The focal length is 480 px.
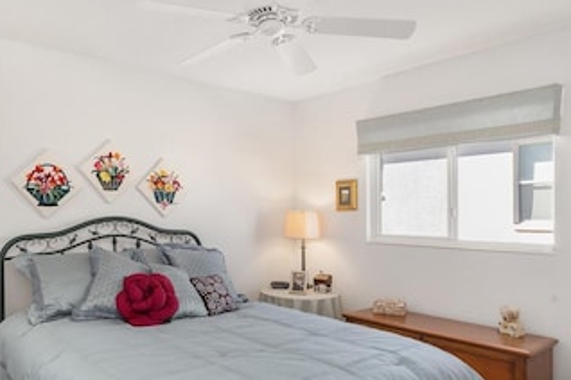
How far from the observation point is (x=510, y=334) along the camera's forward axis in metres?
3.25

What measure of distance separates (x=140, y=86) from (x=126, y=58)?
31 cm

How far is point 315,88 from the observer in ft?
15.0

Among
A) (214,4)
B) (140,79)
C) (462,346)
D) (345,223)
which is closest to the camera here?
(214,4)

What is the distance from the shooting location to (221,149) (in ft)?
14.3

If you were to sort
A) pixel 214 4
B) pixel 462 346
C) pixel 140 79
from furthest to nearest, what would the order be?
pixel 140 79 > pixel 462 346 > pixel 214 4

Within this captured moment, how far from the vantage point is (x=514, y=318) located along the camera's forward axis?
10.9 feet

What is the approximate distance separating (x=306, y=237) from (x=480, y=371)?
179 cm

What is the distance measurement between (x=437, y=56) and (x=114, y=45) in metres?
2.34

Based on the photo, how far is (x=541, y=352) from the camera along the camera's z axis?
10.1 feet

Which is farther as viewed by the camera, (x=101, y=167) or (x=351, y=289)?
(x=351, y=289)

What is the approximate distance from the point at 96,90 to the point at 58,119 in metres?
0.37

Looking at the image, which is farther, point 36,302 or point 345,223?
point 345,223

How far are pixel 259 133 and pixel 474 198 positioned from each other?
196 centimetres

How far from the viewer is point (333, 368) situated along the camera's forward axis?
2.02 metres

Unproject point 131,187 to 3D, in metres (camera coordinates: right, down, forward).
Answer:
(-1.22, -0.02, 3.69)

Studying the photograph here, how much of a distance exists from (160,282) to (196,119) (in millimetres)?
1771

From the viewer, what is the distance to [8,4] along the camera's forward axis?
8.55 ft

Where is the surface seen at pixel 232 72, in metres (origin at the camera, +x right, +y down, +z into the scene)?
(-0.45, -0.94, 3.95)

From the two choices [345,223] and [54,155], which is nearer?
[54,155]

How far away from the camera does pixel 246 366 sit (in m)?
2.01

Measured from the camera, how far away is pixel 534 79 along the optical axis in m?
3.45

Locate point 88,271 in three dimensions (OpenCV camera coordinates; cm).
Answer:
(-127, 53, 295)
